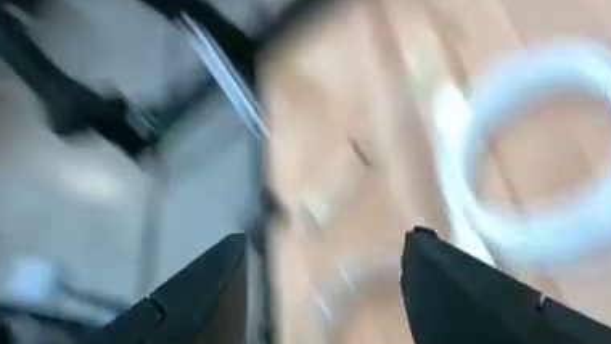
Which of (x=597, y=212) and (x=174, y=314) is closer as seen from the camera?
(x=174, y=314)

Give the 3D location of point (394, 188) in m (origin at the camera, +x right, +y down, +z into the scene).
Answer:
(0.072, 0.014, 0.432)

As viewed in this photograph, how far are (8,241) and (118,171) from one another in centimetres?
126.2

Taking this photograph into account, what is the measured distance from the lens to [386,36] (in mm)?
521

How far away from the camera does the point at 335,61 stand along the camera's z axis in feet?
1.858

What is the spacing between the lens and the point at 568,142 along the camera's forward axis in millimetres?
345

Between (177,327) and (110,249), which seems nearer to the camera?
(177,327)

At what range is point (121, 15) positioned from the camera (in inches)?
166.82

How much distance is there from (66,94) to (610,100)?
64.0cm

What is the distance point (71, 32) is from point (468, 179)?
5.414m

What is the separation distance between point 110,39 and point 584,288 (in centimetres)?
442.3

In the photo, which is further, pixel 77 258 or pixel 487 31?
pixel 77 258

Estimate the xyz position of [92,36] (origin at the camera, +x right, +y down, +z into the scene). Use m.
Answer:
(-1.944, -1.240, 4.602)

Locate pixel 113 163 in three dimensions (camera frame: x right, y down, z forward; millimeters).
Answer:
(-1240, -58, 3283)

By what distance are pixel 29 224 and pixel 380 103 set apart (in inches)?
153.23

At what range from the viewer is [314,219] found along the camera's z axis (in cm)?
48.8

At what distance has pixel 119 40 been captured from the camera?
13.140ft

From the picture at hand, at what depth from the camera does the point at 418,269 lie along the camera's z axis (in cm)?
9.6

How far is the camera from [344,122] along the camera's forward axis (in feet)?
1.677

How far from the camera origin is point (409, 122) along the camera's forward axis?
0.452 metres

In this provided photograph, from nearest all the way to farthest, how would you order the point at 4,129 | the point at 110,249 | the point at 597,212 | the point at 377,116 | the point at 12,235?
the point at 597,212 → the point at 377,116 → the point at 110,249 → the point at 12,235 → the point at 4,129

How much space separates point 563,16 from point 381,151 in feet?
0.558

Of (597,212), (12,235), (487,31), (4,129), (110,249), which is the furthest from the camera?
(4,129)
